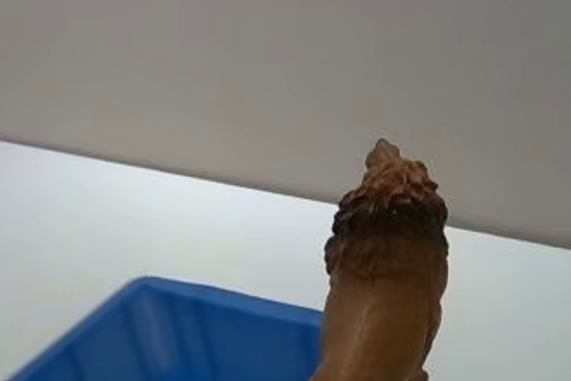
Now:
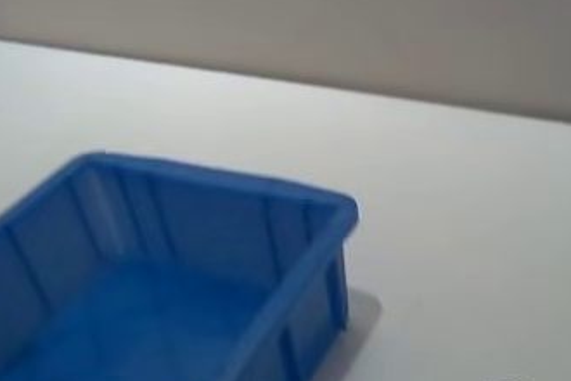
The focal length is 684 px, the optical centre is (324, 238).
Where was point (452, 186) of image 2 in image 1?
[476, 312]
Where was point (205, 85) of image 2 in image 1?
[243, 203]
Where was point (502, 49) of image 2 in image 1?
[522, 182]
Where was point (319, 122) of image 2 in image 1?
hidden
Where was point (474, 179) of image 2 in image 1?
[497, 305]
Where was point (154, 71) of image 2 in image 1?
[196, 188]
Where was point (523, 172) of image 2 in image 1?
[543, 300]
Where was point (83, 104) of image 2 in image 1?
[129, 218]
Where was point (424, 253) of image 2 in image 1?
[450, 379]
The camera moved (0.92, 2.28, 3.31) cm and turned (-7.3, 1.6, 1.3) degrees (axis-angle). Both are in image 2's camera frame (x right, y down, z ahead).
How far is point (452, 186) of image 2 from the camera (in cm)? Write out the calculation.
Same point in image 1: (476, 312)
Lens distortion: small
Corrected for the turn = (476, 312) rotated by (7.3, -1.6, -1.3) degrees = (456, 221)
Parallax in y = 221 − 186 = 35 px
Pixels from centre = 221 − 238 = -17 px
Depth = (focal length × move down − pixels from centre × move ahead) / parallax = (684 × 2.28 − (-17) × 3.31) / 35 = (1559.52 − (-56.27)) / 35 = 1615.79 / 35 = 46.2 cm
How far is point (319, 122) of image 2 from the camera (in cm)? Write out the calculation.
Same point in image 1: hidden, so can't triangulate
Estimated depth ≈ 53.8 cm
